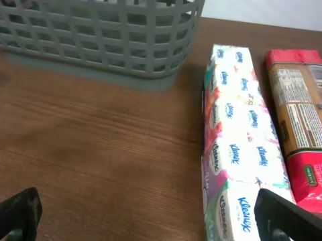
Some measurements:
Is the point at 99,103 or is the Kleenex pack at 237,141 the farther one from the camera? the point at 99,103
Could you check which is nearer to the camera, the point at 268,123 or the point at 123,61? the point at 268,123
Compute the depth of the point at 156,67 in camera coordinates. 31.4 cm
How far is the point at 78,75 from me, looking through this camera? 37.1 cm
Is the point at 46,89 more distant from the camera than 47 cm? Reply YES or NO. NO
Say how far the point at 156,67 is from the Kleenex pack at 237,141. 16.3 cm
